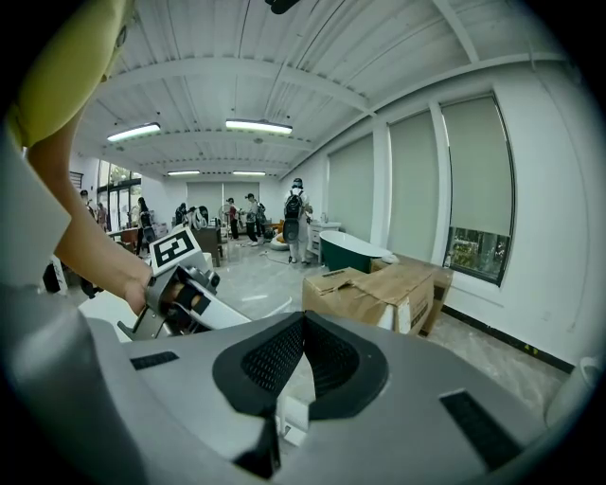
Please tell me whether the torn cardboard box or pixel (276,200) is farther from the camera.
pixel (276,200)
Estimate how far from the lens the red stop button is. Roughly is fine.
There isn't a red stop button in this view.
